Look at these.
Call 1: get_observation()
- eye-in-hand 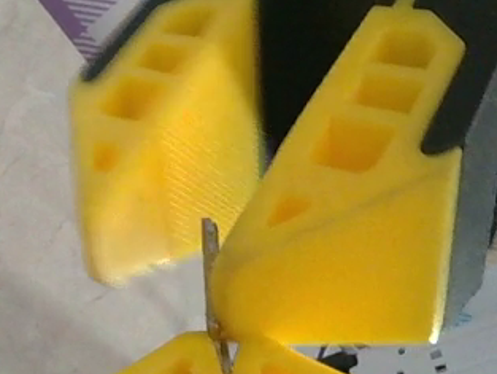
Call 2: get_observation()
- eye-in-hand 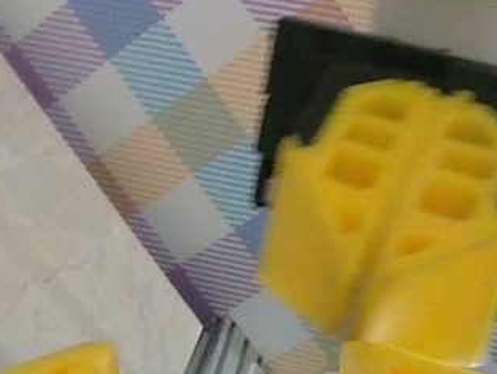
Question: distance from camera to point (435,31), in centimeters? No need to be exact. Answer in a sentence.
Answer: Along the camera's viewing axis, point (435,31) is 17 cm out.

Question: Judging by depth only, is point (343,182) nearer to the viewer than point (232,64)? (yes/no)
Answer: yes

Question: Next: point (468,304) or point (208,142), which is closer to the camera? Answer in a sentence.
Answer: For point (468,304) versus point (208,142), closer to the camera is point (468,304).

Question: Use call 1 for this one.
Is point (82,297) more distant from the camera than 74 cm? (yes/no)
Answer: no

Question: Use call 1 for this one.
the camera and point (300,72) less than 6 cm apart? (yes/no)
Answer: no

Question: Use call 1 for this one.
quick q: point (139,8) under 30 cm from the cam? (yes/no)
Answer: yes

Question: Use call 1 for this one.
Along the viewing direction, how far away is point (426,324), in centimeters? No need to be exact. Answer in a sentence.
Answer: Measured from the camera, point (426,324) is 10 cm away.

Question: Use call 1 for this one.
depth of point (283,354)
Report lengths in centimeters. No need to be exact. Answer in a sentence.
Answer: Measured from the camera, point (283,354) is 9 cm away.

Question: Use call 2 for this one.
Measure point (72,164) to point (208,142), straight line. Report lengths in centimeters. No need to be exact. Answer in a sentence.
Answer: A straight line from point (72,164) to point (208,142) would be 17 cm long.

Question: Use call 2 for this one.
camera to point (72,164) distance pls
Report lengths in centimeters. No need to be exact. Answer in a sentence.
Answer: The z-distance from the camera to point (72,164) is 71 cm.

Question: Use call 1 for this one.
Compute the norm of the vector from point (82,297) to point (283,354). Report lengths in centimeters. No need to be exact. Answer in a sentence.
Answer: The actual distance between point (82,297) and point (283,354) is close to 45 cm.

